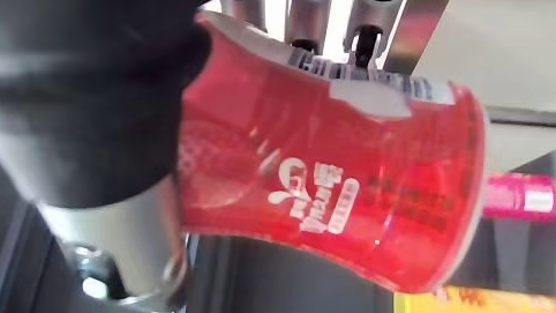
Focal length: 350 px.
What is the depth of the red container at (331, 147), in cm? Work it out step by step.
Real span ≈ 4.7 cm
Opposite edges: (302, 249), (350, 85)
Apparent span = √((350 − 302)² + (249 − 85)²) = 171 px
Distance from the camera = focal length × real span ÷ apparent span = 350 × 4.7 ÷ 171 = 9.6 cm
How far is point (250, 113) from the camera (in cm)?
8.9
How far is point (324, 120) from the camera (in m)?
0.092
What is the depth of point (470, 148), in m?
0.089
